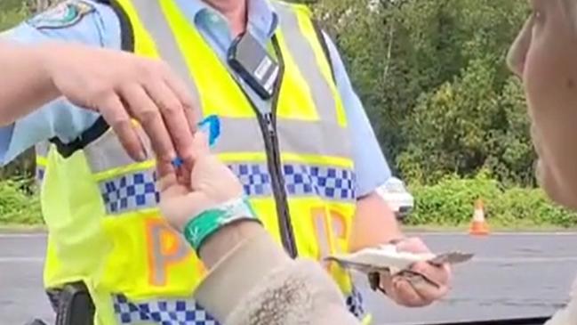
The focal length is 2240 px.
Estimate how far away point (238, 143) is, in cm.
375.7
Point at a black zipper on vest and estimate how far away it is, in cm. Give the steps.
Position in the image: (276, 160)
Endpoints: (273, 37), (291, 256)
Size in the image = sqrt((291 - 273)**2 + (256 - 37)**2) = 220 px
Actual size ~ 37.1 cm
Depth = focal length * actual size / size in the image = 2240 * 37.1 / 220 = 377.7 cm
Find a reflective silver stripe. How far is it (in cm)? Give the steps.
Position in the image: (236, 141)
Endpoints: (84, 151), (348, 134)
Size in the image = sqrt((348 - 84)**2 + (151 - 134)**2) = 265 px
Actual size ~ 44.5 cm
Depth = focal length * actual size / size in the image = 2240 * 44.5 / 265 = 376.2 cm
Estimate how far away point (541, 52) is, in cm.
286.9
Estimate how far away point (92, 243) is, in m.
3.69
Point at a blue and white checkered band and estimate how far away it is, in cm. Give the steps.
Position in the image: (248, 176)
Endpoints: (100, 190), (353, 178)
Size in the image = sqrt((353 - 100)**2 + (190 - 178)**2) = 253 px
Actual size ~ 42.4 cm
Depth = focal length * actual size / size in the image = 2240 * 42.4 / 253 = 375.4 cm
